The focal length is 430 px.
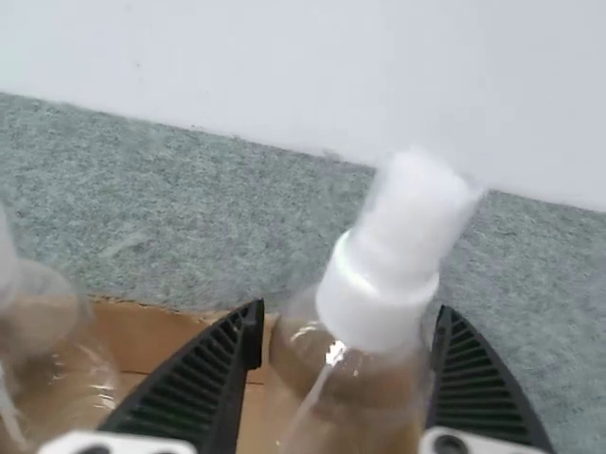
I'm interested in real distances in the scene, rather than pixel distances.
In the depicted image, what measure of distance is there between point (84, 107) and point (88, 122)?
0.060ft

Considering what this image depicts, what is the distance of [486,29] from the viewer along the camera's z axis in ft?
0.920

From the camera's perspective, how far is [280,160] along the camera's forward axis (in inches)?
14.19

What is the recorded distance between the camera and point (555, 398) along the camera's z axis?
248 millimetres

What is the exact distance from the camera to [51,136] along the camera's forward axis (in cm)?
34.9

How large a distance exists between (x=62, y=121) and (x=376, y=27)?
26.4 cm

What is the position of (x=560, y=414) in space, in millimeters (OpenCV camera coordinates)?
(141, 106, 242)

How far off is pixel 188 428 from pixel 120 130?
33.0 centimetres

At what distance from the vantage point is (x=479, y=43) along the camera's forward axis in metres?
0.286

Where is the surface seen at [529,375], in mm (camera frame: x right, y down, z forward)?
(130, 88, 256)

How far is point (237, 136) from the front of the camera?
0.372m

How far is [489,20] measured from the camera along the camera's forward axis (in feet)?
0.907

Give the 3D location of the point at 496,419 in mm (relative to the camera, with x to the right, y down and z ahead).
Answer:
(36, 37, 82)

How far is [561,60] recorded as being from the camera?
287mm

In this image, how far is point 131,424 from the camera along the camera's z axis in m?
0.081
